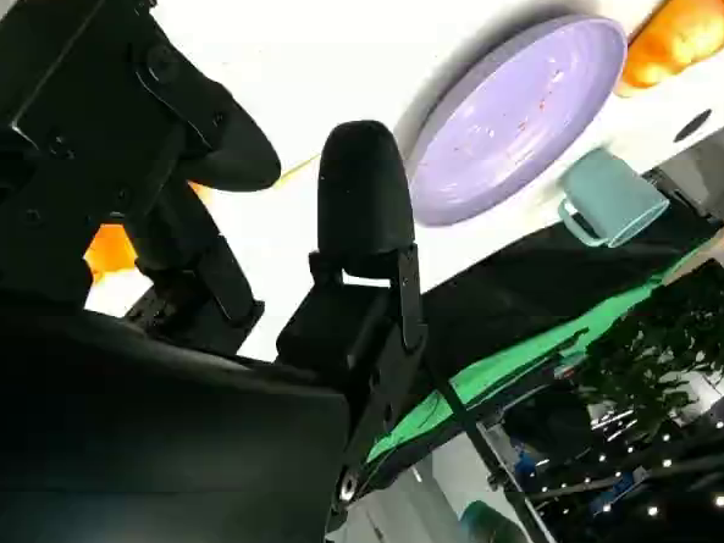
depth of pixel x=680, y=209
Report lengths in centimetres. 101.2 centimetres, roughly.
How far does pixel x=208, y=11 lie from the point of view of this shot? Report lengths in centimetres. Its depth is about 19.4 centimetres.
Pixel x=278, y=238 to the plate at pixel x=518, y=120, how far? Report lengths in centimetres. Roughly 21.6 centimetres.
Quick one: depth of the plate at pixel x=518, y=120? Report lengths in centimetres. I'd say 39.2 centimetres.
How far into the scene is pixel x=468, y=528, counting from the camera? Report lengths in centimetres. About 124.9 centimetres from the camera.
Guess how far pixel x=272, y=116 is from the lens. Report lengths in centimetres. It's roughly 25.6 centimetres from the lens.
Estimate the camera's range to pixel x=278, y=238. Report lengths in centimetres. The camera is 35.3 centimetres from pixel x=278, y=238.
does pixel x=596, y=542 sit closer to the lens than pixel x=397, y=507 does No
